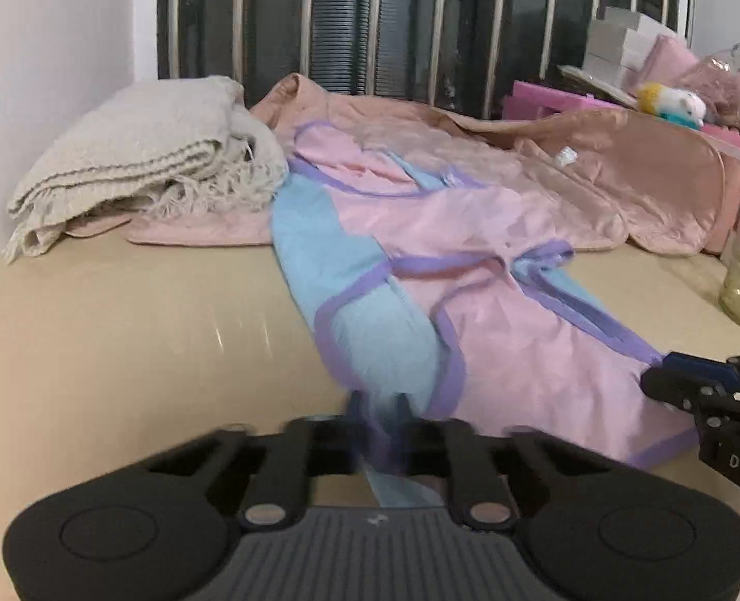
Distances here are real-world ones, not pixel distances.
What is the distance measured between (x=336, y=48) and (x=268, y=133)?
44.9cm

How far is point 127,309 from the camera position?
9.22 inches

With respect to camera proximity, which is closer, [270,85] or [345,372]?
[345,372]

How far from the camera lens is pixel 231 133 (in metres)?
0.383

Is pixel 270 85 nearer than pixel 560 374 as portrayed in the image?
No

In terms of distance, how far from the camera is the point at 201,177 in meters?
0.342

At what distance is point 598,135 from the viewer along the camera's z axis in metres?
0.508

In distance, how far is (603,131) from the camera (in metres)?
0.497

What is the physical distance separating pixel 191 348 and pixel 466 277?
7.05 inches

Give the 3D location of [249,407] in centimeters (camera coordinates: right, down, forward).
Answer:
(-5.8, 5.1, 17.6)

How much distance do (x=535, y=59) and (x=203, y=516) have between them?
0.987 meters

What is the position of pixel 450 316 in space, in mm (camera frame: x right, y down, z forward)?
(47, 9, 224)

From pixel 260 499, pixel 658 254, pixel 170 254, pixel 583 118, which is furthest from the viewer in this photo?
pixel 583 118

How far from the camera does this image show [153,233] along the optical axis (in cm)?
31.2

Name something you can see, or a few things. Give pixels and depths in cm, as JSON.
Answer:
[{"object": "pink garment", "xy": [509, 278], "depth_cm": 24.9}, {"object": "dusty-pink garment", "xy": [561, 164], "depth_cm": 46.8}, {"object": "plush toy", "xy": [674, 103], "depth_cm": 38.5}, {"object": "beige table", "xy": [122, 329], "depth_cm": 21.8}, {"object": "folded beige knit blanket", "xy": [138, 149], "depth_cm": 32.2}]

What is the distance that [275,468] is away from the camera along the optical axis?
0.242ft

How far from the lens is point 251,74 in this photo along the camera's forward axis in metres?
0.671

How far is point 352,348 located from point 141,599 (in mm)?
176
